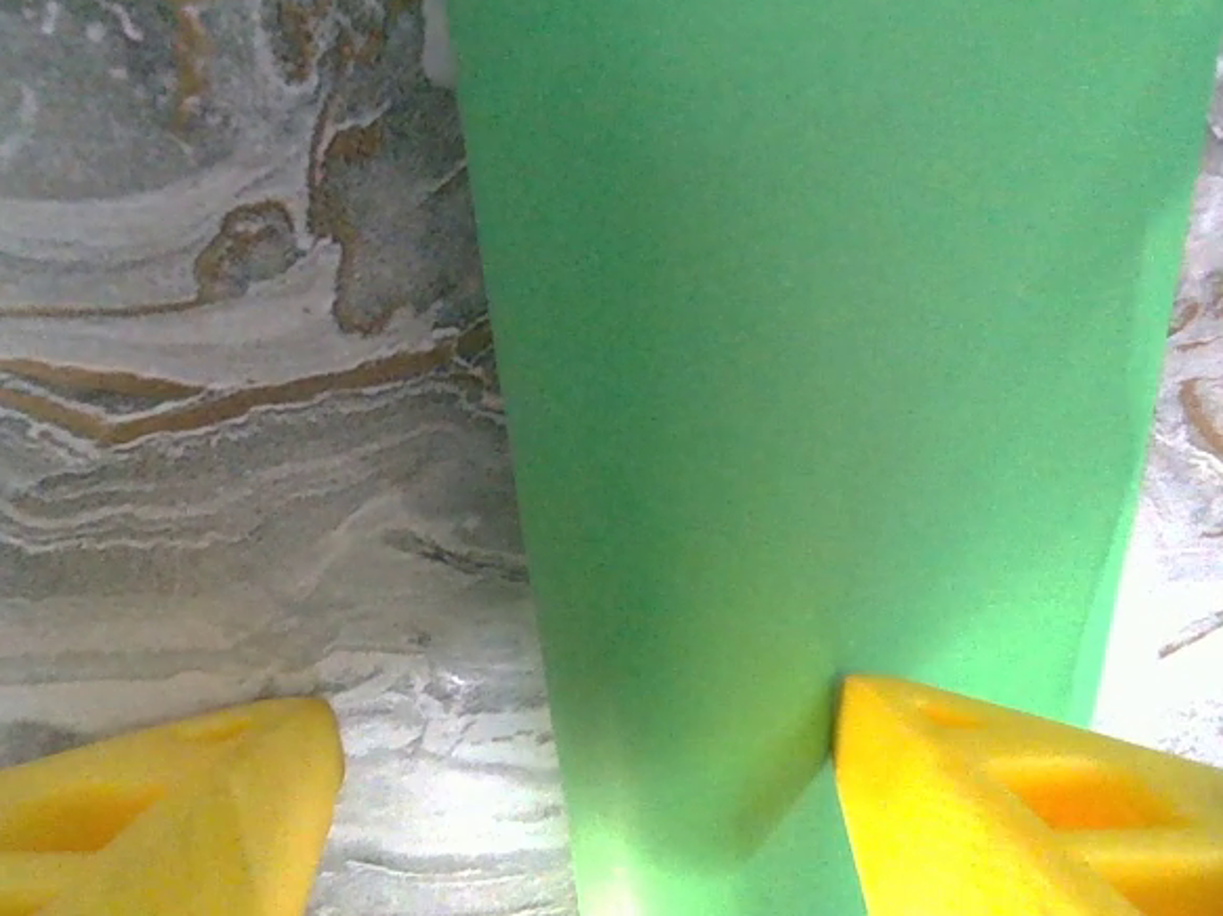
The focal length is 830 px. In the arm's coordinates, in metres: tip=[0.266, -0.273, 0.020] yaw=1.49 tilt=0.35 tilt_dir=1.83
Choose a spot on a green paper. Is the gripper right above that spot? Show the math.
Green paper: at (833, 181)
Where the gripper would land: (565, 711)
Error right in the image ~ 0.025 m
Error up in the image ~ 0.059 m
Image right, in the arm's axes = (cos(yaw), sin(yaw)) = (cos(1.49), sin(1.49)) = (0.081, 0.997)
Image up, in the arm's axes = (-sin(yaw), cos(yaw)) = (-0.997, 0.081)
Move = error right * image right + error up * image up = 0.025 * (0.081, 0.997) + 0.059 * (-0.997, 0.081) = (-0.057, 0.030) m
Goal = tip + move = (0.266, -0.273) + (-0.057, 0.030) = (0.209, -0.243) m
Distance to move = sqrt((-0.057)**2 + 0.030**2) = 0.064 m
Lined up (within 0.02 m)? 0.064 >= 0.02, so no
